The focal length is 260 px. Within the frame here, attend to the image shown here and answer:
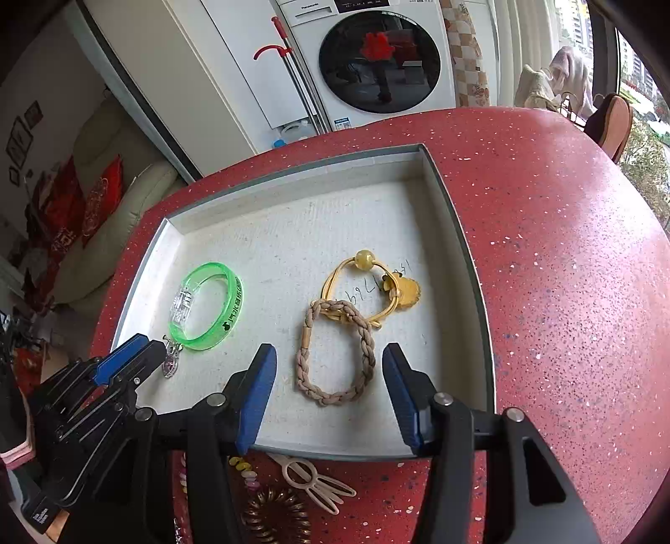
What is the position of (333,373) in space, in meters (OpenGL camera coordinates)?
(0.003, -0.051, -0.144)

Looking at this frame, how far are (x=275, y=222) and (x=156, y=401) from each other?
0.198m

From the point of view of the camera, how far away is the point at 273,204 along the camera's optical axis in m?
0.242

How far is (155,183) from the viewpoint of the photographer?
75.8 cm

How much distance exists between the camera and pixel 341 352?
0.488 ft

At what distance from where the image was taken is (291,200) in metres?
0.237

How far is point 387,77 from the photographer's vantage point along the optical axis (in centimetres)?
77.5

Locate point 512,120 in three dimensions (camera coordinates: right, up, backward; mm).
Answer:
(240, 217, -217)

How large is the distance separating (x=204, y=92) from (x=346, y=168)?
2.581 feet

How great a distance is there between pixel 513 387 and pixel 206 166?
1.100 metres

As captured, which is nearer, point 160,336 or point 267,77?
point 160,336

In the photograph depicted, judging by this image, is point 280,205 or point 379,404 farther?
point 280,205

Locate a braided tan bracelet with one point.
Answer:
(335, 356)

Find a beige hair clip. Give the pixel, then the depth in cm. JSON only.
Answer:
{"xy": [314, 481], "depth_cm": 11.2}

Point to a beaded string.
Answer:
[245,471]

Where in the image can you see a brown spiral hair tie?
[276,517]

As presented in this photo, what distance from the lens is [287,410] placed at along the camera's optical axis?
141 mm

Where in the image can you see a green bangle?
(207, 312)

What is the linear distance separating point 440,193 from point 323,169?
0.104m

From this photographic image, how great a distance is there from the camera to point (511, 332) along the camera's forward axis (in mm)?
124

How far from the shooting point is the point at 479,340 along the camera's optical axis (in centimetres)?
10.3

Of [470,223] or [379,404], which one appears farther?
[470,223]

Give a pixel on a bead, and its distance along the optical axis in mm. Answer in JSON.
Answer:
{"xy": [372, 289], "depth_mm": 163}
